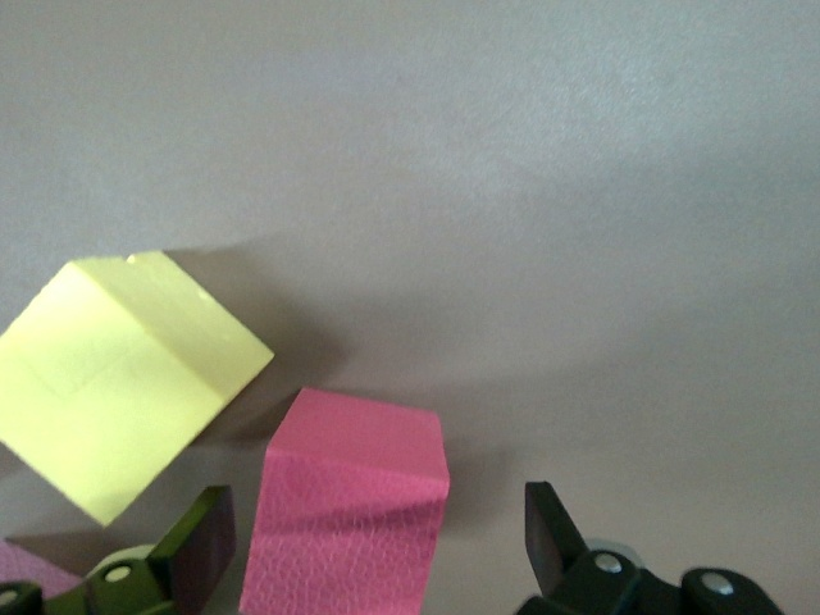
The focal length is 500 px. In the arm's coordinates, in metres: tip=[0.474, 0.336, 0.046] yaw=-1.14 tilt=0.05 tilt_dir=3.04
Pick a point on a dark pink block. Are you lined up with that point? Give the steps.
Dark pink block: pixel (354, 490)
Where the gripper would land: (380, 490)
Gap right in the image ≈ -0.007 m
Gap up in the image ≈ 0.003 m
Image right, in the arm's axes = (cos(yaw), sin(yaw)) = (cos(-1.14), sin(-1.14)) = (0.418, -0.909)
Image up, in the arm's axes = (-sin(yaw), cos(yaw)) = (0.909, 0.418)
Move = gap right × image right + gap up × image up = -0.007 × (0.418, -0.909) + 0.003 × (0.909, 0.418) = (0.000, 0.008) m
Goal = tip + move = (0.474, 0.336) + (0.000, 0.008) = (0.474, 0.344) m
Length of the move = √(0.000² + 0.008²) = 0.008 m
Lined up (within 0.02 m)? 0.008 < 0.02, so yes
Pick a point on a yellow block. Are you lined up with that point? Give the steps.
Yellow block: pixel (123, 358)
Where the gripper would land: (380, 490)
Gap right in the image ≈ -0.075 m
Gap up in the image ≈ 0.047 m
Image right, in the arm's axes = (cos(yaw), sin(yaw)) = (cos(-1.14), sin(-1.14)) = (0.418, -0.909)
Image up, in the arm's axes = (-sin(yaw), cos(yaw)) = (0.909, 0.418)
Move = gap right × image right + gap up × image up = -0.075 × (0.418, -0.909) + 0.047 × (0.909, 0.418) = (0.011, 0.088) m
Goal = tip + move = (0.474, 0.336) + (0.011, 0.088) = (0.485, 0.424) m
Length of the move = √(0.011² + 0.088²) = 0.089 m
Lined up (within 0.02 m)? 0.089 ≥ 0.02, so no
